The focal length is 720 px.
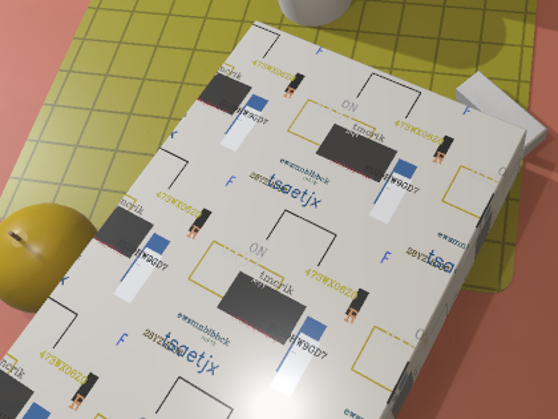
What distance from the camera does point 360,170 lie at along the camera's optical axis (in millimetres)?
425

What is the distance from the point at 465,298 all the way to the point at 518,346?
41mm

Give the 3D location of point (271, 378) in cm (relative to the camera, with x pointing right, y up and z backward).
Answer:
(-0.3, -8.6, -38.8)

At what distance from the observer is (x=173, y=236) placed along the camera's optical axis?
43.3 cm

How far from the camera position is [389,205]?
412 mm

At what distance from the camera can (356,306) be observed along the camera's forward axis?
0.393 meters

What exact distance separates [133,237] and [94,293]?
37 mm

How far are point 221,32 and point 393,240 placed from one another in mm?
244

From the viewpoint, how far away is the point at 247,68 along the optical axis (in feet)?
1.545

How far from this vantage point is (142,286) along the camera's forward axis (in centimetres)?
42.4

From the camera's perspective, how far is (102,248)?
0.439 meters

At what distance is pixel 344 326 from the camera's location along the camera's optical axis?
0.390m

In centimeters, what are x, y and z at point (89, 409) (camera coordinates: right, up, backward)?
(-9.6, -10.1, -40.3)
